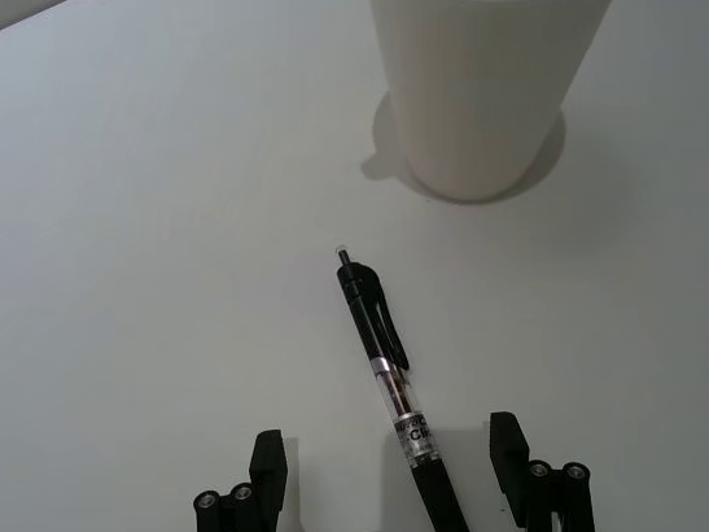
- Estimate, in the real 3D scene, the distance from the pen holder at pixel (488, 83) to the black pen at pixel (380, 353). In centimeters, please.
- It comes to 10.1 cm.
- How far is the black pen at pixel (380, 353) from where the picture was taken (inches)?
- Maybe 7.5 in.
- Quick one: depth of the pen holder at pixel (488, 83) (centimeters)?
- I'd estimate 16.0 cm.
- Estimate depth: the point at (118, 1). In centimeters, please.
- That's 31.7 cm.
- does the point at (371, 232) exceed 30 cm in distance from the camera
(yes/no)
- No
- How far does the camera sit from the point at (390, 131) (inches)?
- Maybe 9.9 in.
